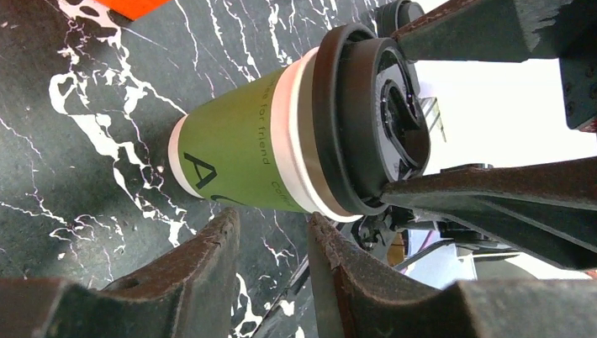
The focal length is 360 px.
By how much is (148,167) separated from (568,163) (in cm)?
19.8

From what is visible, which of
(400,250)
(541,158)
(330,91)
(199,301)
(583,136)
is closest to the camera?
(199,301)

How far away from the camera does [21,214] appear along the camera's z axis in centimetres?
15.9

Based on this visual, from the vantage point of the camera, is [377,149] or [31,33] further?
[31,33]

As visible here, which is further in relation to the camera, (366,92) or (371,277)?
(366,92)

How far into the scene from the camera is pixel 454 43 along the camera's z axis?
0.17 metres

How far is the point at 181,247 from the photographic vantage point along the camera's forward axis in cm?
10.0

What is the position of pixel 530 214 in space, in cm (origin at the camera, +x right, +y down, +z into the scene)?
(8.0, 1.6, 13.0)

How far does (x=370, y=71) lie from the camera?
0.14m

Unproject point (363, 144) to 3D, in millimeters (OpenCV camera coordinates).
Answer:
(25, -9, 141)

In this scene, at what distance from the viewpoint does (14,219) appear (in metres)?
0.16

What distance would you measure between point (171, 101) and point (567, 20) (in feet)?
0.68

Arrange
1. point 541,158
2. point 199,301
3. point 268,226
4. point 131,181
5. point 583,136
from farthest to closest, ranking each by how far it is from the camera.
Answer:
point 541,158, point 583,136, point 268,226, point 131,181, point 199,301

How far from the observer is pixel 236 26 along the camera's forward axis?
0.28m

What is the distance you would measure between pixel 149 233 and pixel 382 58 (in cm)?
16.0

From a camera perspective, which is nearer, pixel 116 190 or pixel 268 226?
pixel 116 190

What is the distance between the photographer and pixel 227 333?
117mm

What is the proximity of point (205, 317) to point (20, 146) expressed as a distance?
14.2cm

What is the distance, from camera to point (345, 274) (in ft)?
0.27

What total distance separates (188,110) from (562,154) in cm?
65.6

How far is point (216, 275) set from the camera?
95mm

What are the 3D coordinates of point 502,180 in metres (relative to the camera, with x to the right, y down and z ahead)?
(0.066, 0.004, 0.120)

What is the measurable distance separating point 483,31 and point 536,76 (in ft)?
1.73
